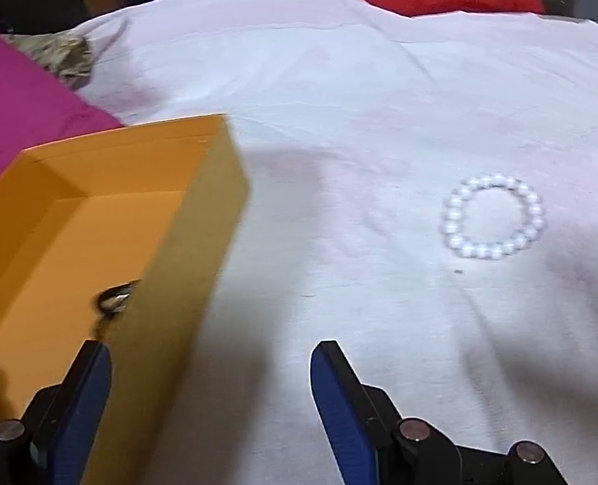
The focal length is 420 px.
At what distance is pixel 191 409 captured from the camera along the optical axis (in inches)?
7.43

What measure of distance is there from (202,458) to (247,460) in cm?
2.2

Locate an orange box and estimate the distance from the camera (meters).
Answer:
(43,293), 0.256 meters

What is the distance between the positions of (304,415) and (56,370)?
0.15m

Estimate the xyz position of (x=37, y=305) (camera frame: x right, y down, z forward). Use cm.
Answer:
(-17.9, 4.5, 24.8)

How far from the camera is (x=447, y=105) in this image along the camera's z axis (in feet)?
1.13

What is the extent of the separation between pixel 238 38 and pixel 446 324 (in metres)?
0.44

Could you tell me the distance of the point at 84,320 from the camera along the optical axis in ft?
0.77

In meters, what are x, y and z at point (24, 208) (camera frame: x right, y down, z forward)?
(-0.233, -0.030, 0.303)

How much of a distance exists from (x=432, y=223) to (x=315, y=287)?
88 mm

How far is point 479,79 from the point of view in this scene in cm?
38.0

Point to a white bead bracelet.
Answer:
(492, 218)

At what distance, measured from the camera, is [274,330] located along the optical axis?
214 mm

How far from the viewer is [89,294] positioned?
0.814 feet

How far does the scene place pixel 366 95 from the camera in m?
0.38

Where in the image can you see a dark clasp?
[115, 298]

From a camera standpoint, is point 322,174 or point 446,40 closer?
point 322,174

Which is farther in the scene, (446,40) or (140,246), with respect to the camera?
(446,40)

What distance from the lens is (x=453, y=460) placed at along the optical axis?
71 millimetres
